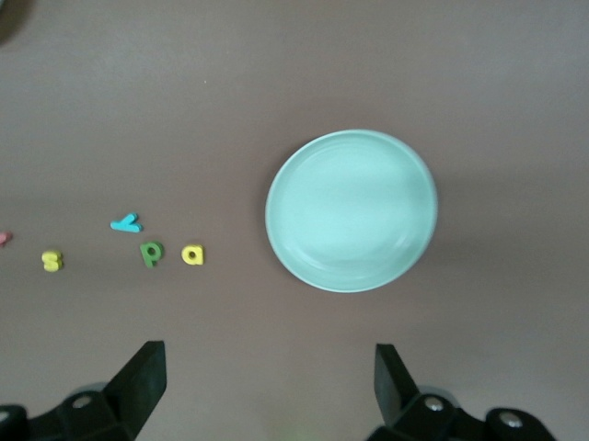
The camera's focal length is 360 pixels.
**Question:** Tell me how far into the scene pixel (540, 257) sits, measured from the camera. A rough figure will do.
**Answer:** 464 mm

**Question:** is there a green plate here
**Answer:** yes

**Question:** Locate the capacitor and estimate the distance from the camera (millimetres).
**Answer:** no capacitor visible

